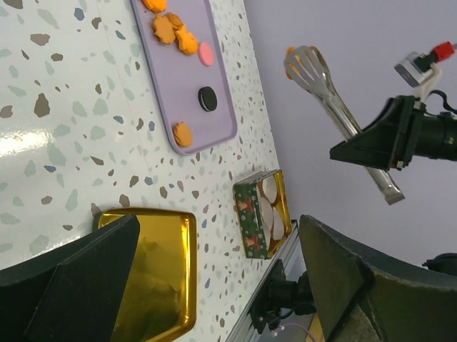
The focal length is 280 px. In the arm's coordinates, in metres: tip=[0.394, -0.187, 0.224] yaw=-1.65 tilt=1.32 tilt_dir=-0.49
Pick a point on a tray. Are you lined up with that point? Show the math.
Tray: at (158, 311)
Where the gripper would land, going straight down: (29, 230)
Gap right in the image ≈ 0.176 m
Gap up in the image ≈ -0.101 m
Image right, in the arm's axes = (cos(yaw), sin(yaw)) = (cos(-1.65), sin(-1.65)) = (-0.079, -0.997)
Image up, in the arm's axes = (-sin(yaw), cos(yaw)) = (0.997, -0.079)
Move = gap right × image right + gap up × image up = 0.176 × (-0.079, -0.997) + (-0.101) × (0.997, -0.079) = (-0.115, -0.167) m
Target = tip + move = (0.394, -0.187) + (-0.115, -0.167) = (0.279, -0.354) m
Distance to move = √((-0.115)² + (-0.167)²) = 0.203 m
Lined up (within 0.02 m)? 0.203 ≥ 0.02, so no
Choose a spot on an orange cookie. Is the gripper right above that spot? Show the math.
Orange cookie: at (162, 28)
Where the gripper would land, going straight down: (29, 230)
Gap right in the image ≈ 0.123 m
Gap up in the image ≈ 0.311 m
Image right, in the arm's axes = (cos(yaw), sin(yaw)) = (cos(-1.65), sin(-1.65)) = (-0.079, -0.997)
Image up, in the arm's axes = (-sin(yaw), cos(yaw)) = (0.997, -0.079)
Move = gap right × image right + gap up × image up = 0.123 × (-0.079, -0.997) + 0.311 × (0.997, -0.079) = (0.300, -0.147) m
Target = tip + move = (0.394, -0.187) + (0.300, -0.147) = (0.694, -0.334) m
Distance to move = √(0.300² + (-0.147)²) = 0.334 m
Lined up (within 0.02 m)? 0.334 ≥ 0.02, so no
